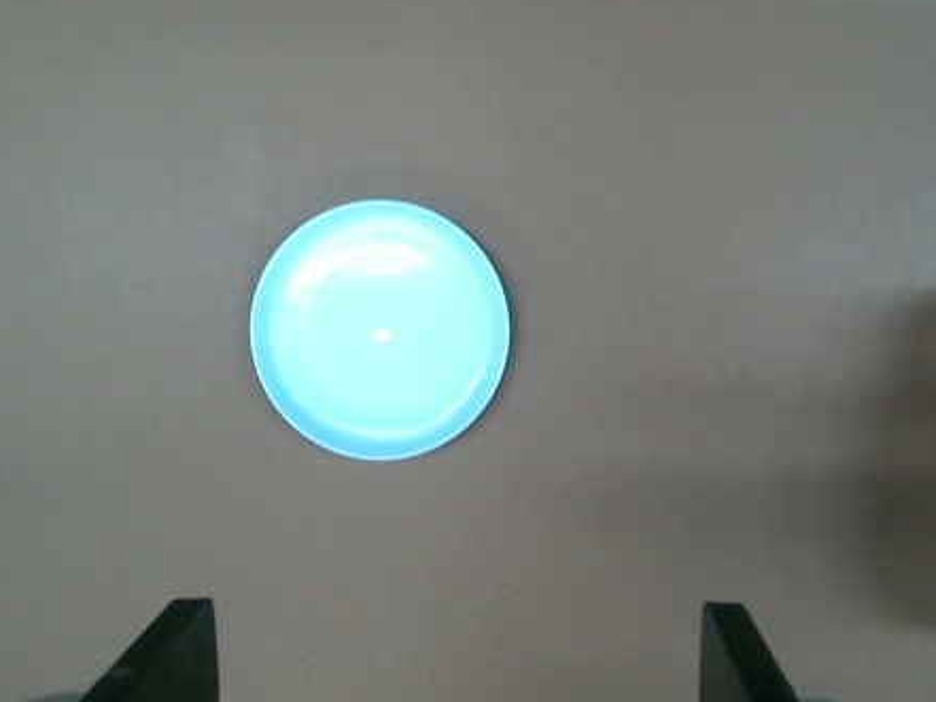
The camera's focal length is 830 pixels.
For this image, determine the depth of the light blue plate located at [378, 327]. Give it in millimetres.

599 mm

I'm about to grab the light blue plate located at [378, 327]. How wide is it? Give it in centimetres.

18.4 cm

